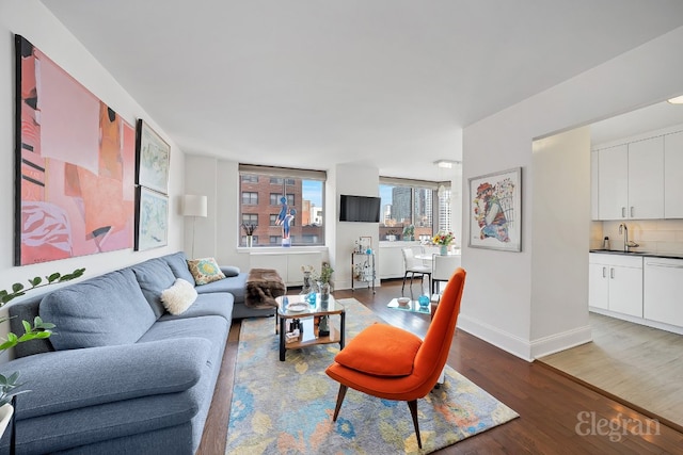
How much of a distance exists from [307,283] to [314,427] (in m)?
1.41

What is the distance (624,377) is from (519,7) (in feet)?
9.07

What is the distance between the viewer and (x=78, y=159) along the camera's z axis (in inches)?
67.3

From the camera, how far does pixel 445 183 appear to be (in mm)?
6469

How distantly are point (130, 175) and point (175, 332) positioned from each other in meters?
1.51

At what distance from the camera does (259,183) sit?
529 cm

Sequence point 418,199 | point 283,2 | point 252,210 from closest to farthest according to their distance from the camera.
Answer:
point 283,2 → point 252,210 → point 418,199

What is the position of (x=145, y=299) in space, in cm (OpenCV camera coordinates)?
(-155, 58, 215)

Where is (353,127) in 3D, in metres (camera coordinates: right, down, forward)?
(0.14, -1.18, 3.20)

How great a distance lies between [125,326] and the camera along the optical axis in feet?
5.62

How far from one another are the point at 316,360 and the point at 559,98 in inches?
118

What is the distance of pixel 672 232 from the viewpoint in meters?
3.34

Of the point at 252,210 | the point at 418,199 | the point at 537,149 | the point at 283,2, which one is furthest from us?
the point at 418,199

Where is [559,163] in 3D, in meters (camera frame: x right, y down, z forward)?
(2.08, -0.61, 2.58)

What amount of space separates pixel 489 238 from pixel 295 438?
2.46 metres

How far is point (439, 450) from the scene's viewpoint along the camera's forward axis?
148 cm

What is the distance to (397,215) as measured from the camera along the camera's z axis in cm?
652

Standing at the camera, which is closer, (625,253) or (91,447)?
(91,447)

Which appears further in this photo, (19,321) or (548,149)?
(548,149)

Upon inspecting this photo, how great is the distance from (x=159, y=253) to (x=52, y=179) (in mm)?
2014

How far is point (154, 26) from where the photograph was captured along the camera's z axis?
1586 mm

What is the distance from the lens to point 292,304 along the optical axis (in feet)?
8.71

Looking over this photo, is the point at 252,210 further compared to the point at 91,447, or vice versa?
the point at 252,210
